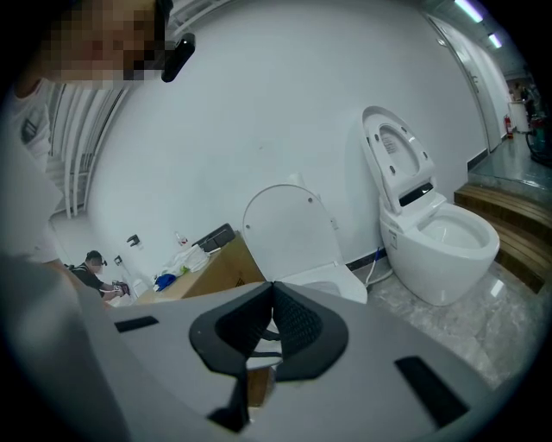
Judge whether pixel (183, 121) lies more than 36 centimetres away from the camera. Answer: yes
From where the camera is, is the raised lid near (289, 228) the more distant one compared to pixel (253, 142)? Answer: no
